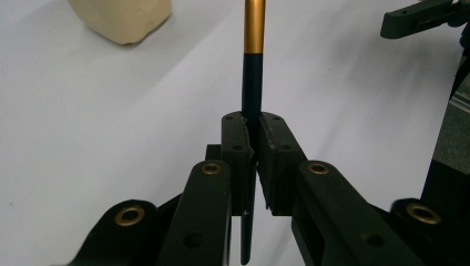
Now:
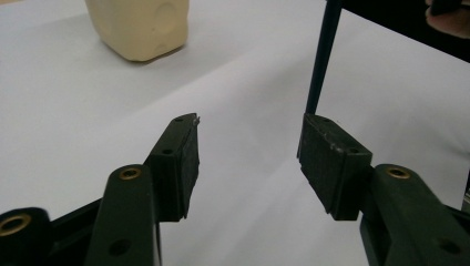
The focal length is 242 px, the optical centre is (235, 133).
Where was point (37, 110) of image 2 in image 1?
[55, 112]
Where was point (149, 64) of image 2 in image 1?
[141, 44]
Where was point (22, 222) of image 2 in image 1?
on the gripper
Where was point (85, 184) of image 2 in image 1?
[121, 170]
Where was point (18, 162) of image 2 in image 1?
[59, 162]
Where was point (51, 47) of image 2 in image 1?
[41, 43]
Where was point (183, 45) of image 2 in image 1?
[169, 15]
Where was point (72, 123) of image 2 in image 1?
[91, 118]
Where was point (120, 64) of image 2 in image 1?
[114, 50]
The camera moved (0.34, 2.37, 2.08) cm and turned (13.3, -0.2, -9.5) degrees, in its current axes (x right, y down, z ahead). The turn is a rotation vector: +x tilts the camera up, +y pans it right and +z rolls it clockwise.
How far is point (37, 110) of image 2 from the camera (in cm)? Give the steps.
Match in image 1: (55, 112)
Lens distortion: small
Without the rotation = (55, 112) rotated by (-13.3, 0.2, 9.5) degrees = (59, 139)
Parallax in y = 139 − 110 = 29 px
Pixels from centre = 139 − 133 = 6 px
Depth = (focal length × move down − pixels from centre × move ahead) / parallax = (242 × 2.37 − 6 × 2.08) / 29 = (573.54 − 12.48) / 29 = 561.06 / 29 = 19.3 cm
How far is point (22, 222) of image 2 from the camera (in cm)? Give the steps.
Match in image 1: it moves with the camera, so can't triangulate
Estimated depth ≈ 5.7 cm
